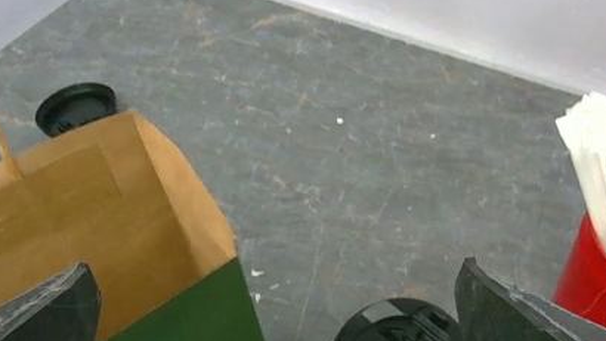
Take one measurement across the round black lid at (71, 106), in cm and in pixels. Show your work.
Real span ~ 9.2 cm
Edge pixels: (36, 121), (113, 91)
Span in pixels = sqrt((113 - 36)**2 + (121 - 91)**2) = 83 px
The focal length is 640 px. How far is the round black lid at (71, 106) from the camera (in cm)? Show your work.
Depth = focal length * real span / span in pixels = 640 * 9.2 / 83 = 70.9 cm
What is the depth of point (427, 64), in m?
0.720
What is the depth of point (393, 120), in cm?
67.0
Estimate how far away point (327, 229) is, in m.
0.591
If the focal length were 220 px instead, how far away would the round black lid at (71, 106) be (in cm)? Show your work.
Depth = focal length * real span / span in pixels = 220 * 9.2 / 83 = 24.4 cm
